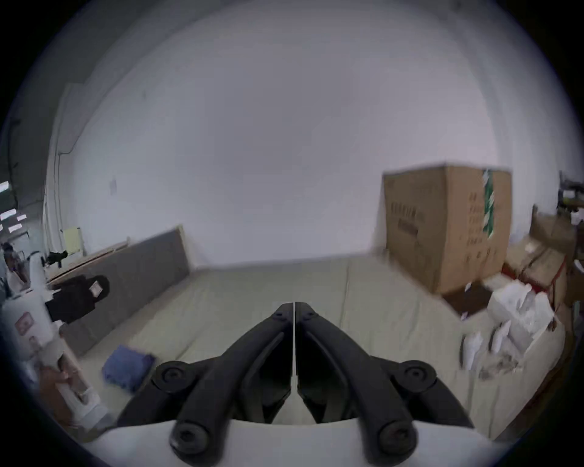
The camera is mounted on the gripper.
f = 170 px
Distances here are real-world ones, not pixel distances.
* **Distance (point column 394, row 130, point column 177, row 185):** 164.3 cm
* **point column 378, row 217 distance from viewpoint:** 105.4 cm
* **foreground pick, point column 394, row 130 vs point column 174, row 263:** point column 394, row 130
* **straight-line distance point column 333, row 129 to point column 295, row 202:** 53.7 cm
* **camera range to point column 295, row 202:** 109.0 cm
